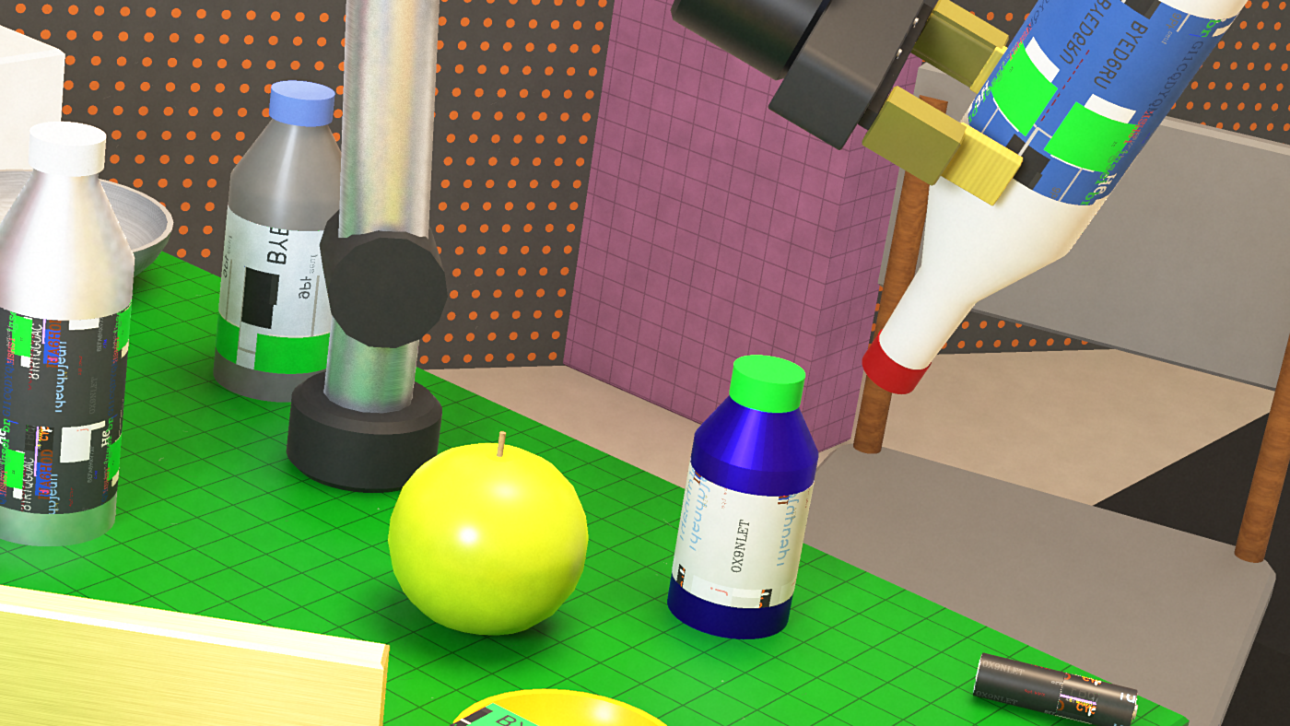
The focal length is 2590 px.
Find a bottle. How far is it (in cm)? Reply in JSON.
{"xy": [62, 344], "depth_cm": 104.2}
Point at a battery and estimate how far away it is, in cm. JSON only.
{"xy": [1054, 692], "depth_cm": 105.5}
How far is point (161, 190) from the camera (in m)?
3.500
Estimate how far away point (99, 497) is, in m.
1.082
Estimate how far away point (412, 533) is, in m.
1.029
